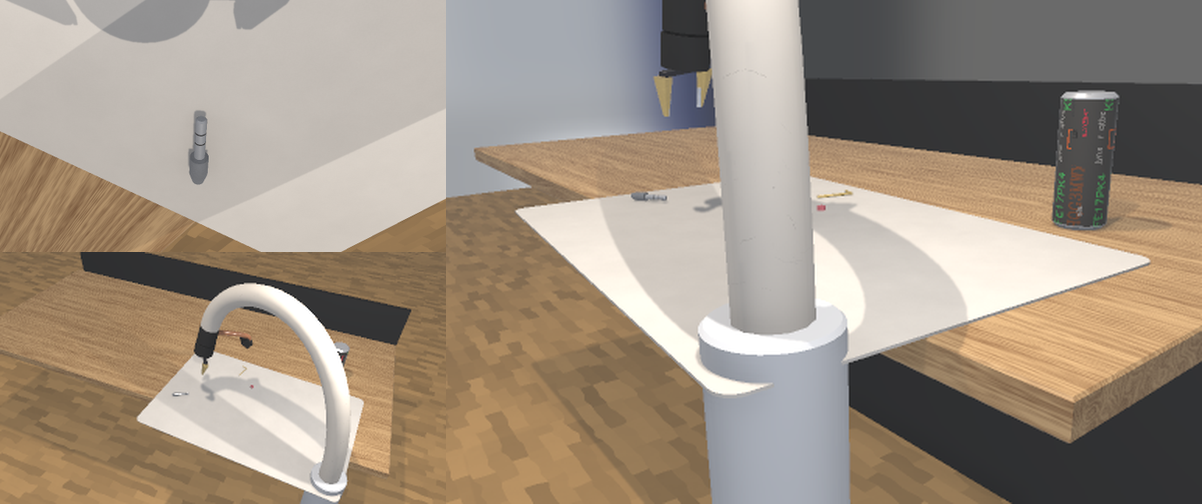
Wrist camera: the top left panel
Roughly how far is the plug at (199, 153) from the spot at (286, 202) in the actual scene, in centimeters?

About 7.9cm.

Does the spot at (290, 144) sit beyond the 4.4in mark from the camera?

Yep.

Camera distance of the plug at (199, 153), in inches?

About 9.8in.

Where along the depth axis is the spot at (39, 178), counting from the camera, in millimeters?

About 280mm.

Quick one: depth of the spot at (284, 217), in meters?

About 0.305m.

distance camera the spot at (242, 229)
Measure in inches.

About 12.4in.

